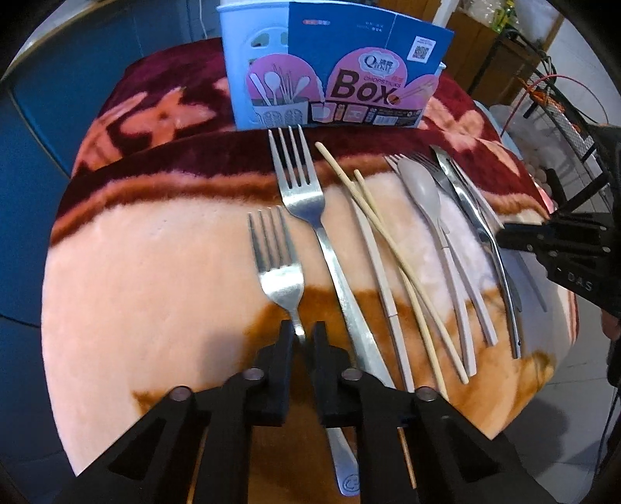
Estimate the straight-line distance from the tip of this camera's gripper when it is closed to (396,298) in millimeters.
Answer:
56

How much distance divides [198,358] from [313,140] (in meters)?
0.170

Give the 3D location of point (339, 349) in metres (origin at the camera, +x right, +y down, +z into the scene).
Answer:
(0.015, 0.036, 0.098)

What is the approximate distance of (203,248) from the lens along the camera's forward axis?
132 millimetres

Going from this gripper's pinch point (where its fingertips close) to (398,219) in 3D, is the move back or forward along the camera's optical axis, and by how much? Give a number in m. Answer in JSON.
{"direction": "forward", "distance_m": 0.021}

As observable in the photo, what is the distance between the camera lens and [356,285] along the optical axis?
0.134 meters

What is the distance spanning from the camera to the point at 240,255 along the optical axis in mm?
133

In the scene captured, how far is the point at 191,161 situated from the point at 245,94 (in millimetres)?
65

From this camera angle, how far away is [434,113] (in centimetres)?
23.3

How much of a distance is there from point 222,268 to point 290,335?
56 millimetres

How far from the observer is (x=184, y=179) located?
0.147 m

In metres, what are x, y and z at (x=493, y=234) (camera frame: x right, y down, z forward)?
(0.163, -0.027, 0.160)

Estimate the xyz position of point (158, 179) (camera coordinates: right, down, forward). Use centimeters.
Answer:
(-10.8, -6.3, 14.5)

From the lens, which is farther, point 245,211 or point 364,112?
point 364,112

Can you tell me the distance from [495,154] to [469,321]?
0.756 feet

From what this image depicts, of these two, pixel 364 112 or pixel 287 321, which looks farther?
pixel 364 112

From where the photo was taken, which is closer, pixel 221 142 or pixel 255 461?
pixel 255 461

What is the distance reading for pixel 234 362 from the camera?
115 mm

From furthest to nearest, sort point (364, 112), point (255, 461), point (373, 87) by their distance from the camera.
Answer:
point (364, 112), point (373, 87), point (255, 461)

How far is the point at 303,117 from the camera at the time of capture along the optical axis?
0.164m

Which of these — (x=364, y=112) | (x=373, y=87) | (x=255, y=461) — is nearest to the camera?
(x=255, y=461)

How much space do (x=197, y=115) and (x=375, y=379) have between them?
0.252 metres

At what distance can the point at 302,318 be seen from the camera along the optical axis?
126 mm

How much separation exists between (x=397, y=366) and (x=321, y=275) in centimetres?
6.9

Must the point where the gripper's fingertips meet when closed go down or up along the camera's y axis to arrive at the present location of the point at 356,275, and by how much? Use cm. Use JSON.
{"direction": "up", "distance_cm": 2.9}

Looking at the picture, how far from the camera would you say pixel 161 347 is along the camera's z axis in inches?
4.40

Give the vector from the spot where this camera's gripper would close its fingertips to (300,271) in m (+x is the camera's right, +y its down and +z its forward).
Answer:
(-0.002, -0.031, 0.002)
